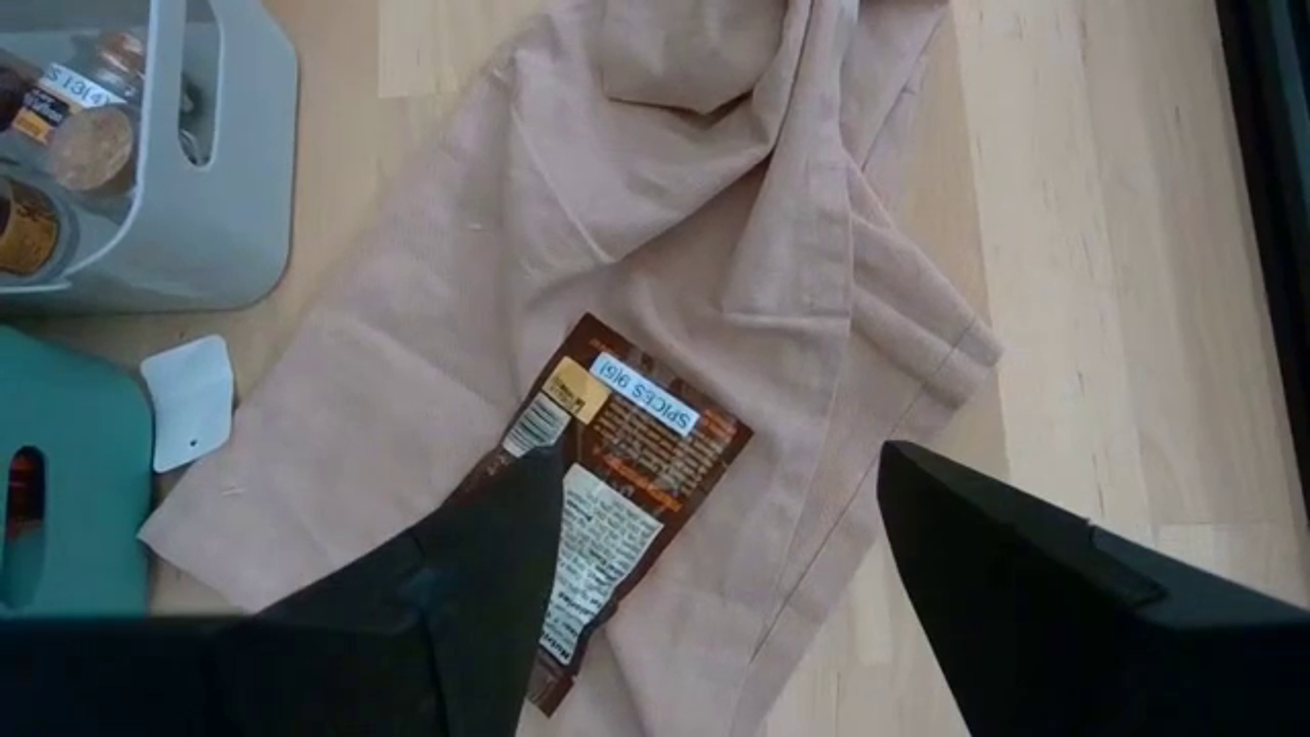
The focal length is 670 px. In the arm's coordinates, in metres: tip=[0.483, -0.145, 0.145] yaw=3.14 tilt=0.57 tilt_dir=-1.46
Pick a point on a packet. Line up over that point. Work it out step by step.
Packet: pixel (604, 482)
Going straight down, the gripper lands at: (709, 493)
Error right in the image: about -0.037 m
Error up in the image: about 0.004 m
Image right, in the arm's axes = (cos(yaw), sin(yaw)) = (cos(3.14), sin(3.14)) = (-1.000, 0.002)
Image up, in the arm's axes = (-sin(yaw), cos(yaw)) = (-0.002, -1.000)
Move = error right * image right + error up * image up = -0.037 * (-1.000, 0.002) + 0.004 * (-0.002, -1.000) = (0.037, -0.004) m
Goal = tip + move = (0.483, -0.145) + (0.037, -0.004) = (0.520, -0.149) m
Length of the move = sqrt(0.037^2 + (-0.004)^2) = 0.037 m
Lined up before moving (within 0.02 m)? 0.037 >= 0.02, so no
